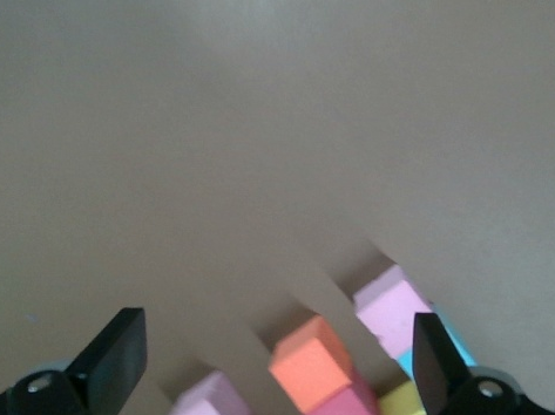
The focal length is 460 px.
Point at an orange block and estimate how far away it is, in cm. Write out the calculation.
Pixel: (311, 364)
Opposite edges: (281, 385), (342, 343)
Span in the image = sqrt((342 - 281)^2 + (385 - 343)^2) = 74 px
Physical span ≈ 8.0 cm
Distance = focal length * physical span / span in the image = 460 * 8.0 / 74 = 49.7 cm
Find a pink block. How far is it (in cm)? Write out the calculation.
Pixel: (387, 305)
Opposite edges: (371, 330), (418, 292)
Span in the image = sqrt((418 - 371)^2 + (330 - 292)^2) = 60 px
Physical span ≈ 6.1 cm
Distance = focal length * physical span / span in the image = 460 * 6.1 / 60 = 46.8 cm
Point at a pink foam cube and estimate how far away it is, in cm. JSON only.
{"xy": [209, 410], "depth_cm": 47.7}
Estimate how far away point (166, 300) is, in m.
0.533
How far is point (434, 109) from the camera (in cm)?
49.6
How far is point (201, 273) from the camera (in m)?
0.528
